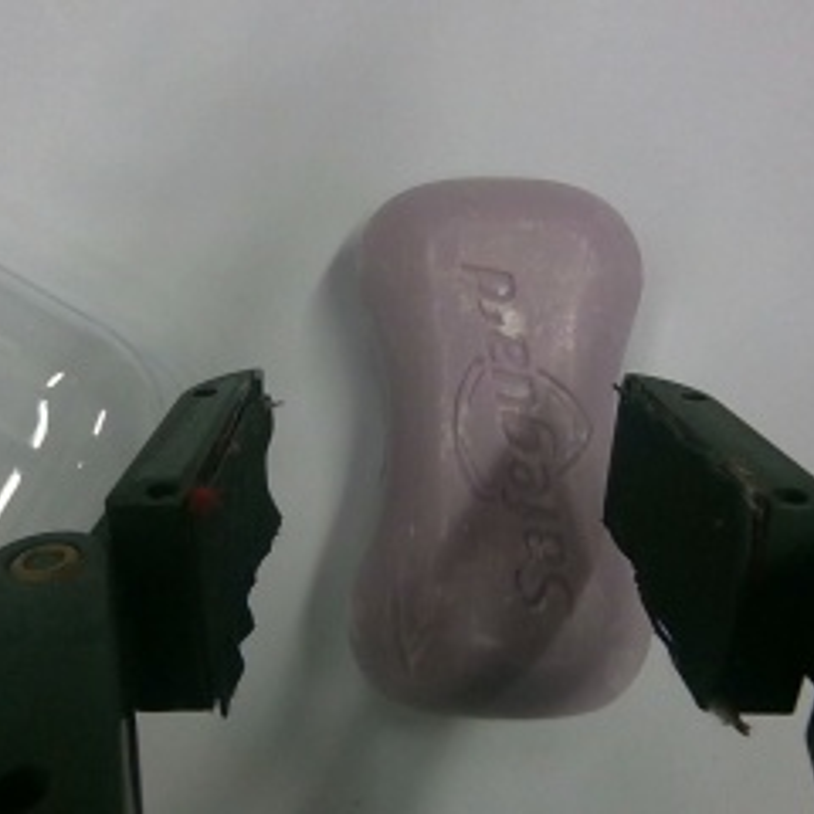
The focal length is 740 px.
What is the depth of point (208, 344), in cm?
15.1
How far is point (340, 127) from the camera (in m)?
0.158
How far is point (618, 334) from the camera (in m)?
0.125
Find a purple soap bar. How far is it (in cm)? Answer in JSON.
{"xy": [500, 618], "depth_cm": 11.3}
